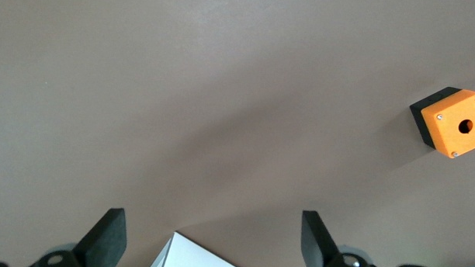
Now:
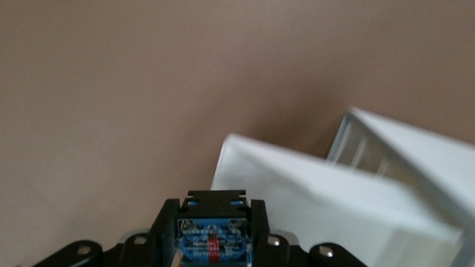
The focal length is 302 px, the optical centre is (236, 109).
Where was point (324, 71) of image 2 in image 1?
[164, 200]
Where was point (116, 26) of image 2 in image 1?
out of view
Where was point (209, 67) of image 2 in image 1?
[73, 173]
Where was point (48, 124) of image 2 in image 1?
out of view
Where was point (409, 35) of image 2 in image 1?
[231, 191]
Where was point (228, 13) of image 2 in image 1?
[97, 138]
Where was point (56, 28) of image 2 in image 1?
out of view
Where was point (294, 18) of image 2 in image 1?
[148, 156]
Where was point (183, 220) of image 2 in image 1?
moved
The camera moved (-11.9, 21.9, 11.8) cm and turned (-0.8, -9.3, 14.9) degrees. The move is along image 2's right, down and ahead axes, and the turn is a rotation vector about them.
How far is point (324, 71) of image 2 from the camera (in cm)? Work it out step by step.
Match in image 1: (164, 200)
Lens distortion: small
With the camera's turn undone = (164, 200) rotated by (0.8, 9.3, -14.9) degrees = (238, 203)
Disparity in y = 203 - 71 = 132 px
Pixels from centre = 203 - 109 = 94 px
Depth = (focal length * move down - pixels from centre * move ahead) / disparity = (302 * 21.9 - 94 * 11.8) / 132 = (6613.8 - 1109.2) / 132 = 5504.6 / 132 = 41.7 cm
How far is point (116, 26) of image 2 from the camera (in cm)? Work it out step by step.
Match in image 1: out of view, so can't triangulate
Depth by eye ~ 42.7 cm
